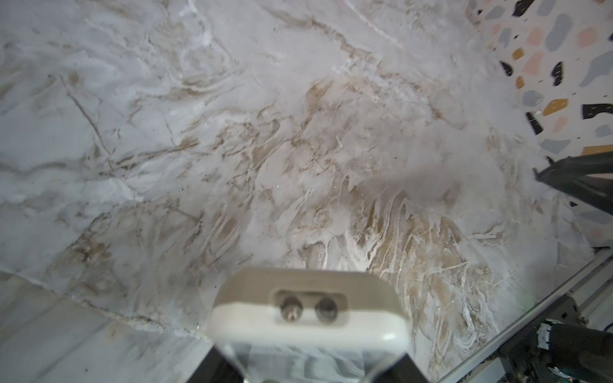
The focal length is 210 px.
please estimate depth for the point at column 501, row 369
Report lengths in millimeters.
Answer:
296mm
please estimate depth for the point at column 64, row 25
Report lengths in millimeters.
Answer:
229mm
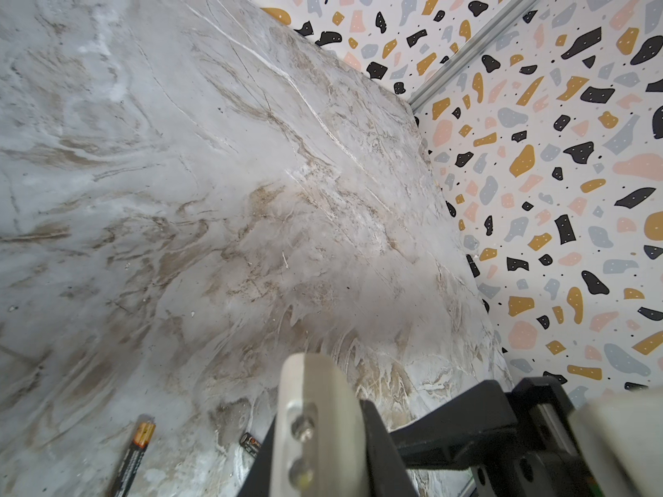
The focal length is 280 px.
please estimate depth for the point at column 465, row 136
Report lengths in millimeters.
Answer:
712mm
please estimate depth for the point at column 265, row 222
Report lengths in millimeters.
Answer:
311mm
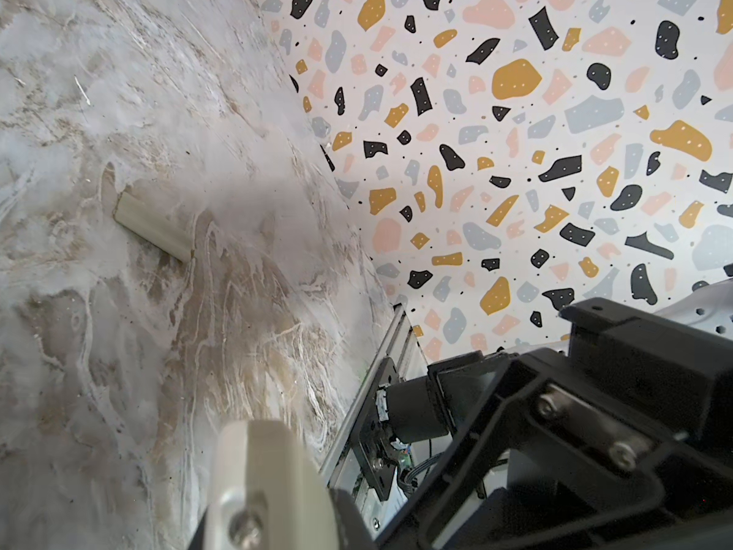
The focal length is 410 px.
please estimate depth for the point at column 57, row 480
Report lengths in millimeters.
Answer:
146mm
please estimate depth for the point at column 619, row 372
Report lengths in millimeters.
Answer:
144mm
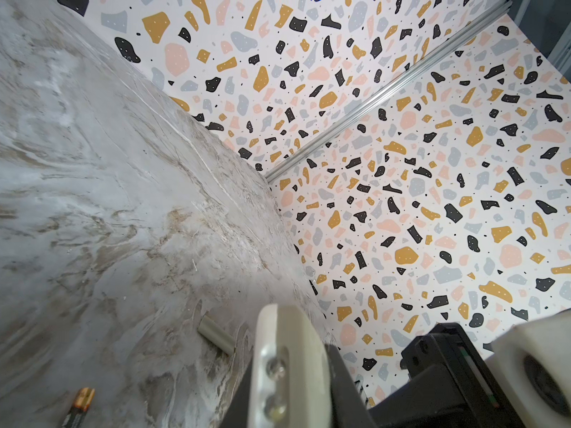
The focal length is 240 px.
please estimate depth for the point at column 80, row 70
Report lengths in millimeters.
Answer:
350mm
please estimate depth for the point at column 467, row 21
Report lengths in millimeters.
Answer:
776mm
